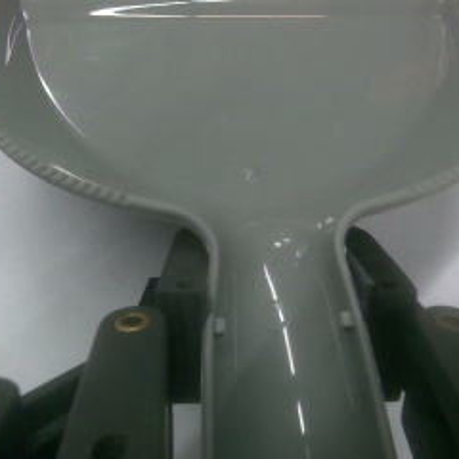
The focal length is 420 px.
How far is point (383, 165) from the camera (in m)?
0.145
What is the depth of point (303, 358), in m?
0.076
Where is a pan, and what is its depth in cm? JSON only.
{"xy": [255, 119], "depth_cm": 16.1}
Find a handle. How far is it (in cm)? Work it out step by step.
Pixel: (293, 393)
Endpoints: (205, 341), (368, 341)
Size in pixels = 368 − 205 = 163 px
Real size ≈ 2.9 cm
Depth = focal length × real size ÷ size in pixels = 420 × 2.9 ÷ 163 = 7.5 cm
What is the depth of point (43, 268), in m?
0.134
